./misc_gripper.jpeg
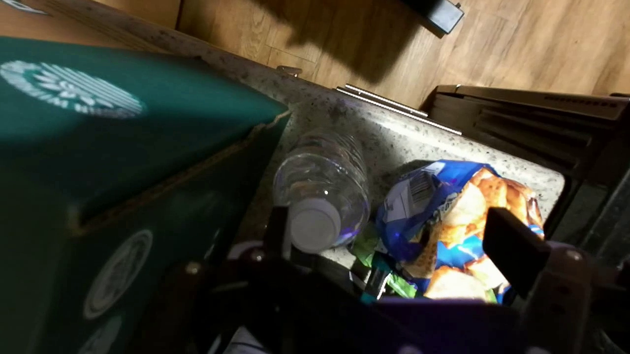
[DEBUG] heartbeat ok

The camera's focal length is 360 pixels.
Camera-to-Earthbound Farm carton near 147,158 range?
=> 0.13 m
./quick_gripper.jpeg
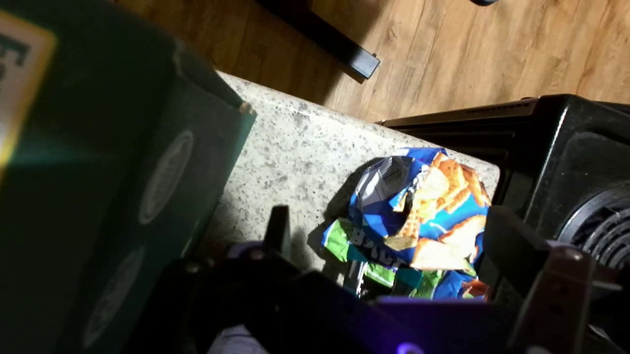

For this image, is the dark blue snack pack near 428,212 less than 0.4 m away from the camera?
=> Yes
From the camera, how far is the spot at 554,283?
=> 0.09 m
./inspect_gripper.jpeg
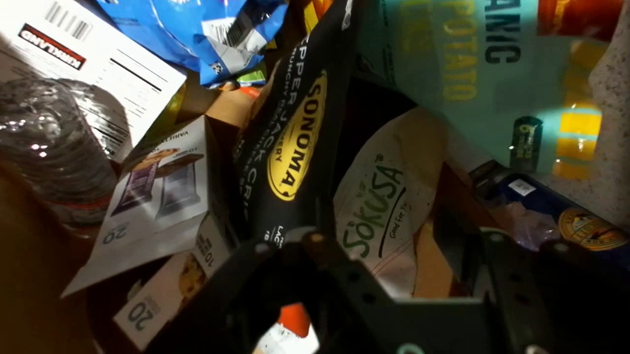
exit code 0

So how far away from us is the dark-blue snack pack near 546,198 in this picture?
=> 0.58 m
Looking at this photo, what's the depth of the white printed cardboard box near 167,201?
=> 0.27 m
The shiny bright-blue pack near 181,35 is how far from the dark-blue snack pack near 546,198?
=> 0.58 m
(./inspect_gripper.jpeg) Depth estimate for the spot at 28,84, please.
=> 0.28 m
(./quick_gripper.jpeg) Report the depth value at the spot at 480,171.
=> 0.41 m
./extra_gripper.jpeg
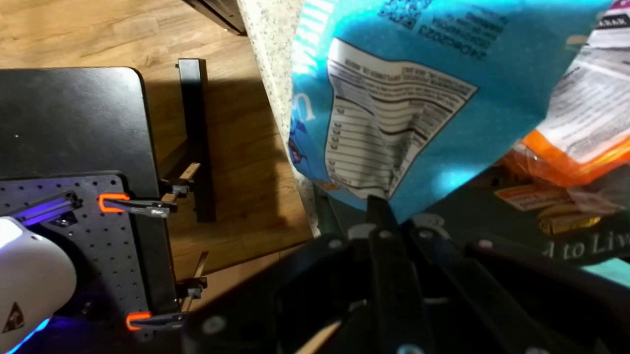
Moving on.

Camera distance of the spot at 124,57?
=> 1.28 m
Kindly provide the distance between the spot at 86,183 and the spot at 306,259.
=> 0.56 m
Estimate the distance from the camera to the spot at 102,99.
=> 0.52 m
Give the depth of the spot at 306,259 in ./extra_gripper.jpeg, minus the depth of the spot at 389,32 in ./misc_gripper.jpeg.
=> -1.01 m
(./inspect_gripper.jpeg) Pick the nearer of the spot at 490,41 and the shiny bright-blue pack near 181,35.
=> The spot at 490,41
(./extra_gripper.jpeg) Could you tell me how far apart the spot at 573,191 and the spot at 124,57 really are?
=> 1.39 m
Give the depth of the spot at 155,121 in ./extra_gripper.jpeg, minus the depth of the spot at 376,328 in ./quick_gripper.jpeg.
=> 1.27 m
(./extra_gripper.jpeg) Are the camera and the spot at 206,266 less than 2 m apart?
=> Yes
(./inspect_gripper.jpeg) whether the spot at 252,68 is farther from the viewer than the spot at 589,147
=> Yes
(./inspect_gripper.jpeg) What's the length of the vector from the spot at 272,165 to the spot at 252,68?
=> 0.13 m
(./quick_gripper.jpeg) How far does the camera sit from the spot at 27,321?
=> 0.09 m
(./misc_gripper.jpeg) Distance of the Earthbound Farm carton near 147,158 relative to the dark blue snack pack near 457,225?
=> 0.23 m
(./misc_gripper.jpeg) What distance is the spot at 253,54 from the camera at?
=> 1.17 m
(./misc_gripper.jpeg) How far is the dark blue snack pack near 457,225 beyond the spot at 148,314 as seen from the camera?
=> 0.19 m
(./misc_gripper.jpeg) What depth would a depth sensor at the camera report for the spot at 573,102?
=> 0.41 m
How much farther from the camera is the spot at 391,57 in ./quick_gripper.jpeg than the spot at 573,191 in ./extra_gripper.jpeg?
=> 0.94 m
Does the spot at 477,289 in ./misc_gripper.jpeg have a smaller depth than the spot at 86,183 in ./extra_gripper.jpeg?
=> Yes
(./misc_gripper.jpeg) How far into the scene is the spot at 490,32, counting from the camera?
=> 1.11 m
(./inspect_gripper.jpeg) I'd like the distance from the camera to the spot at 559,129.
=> 0.24 m
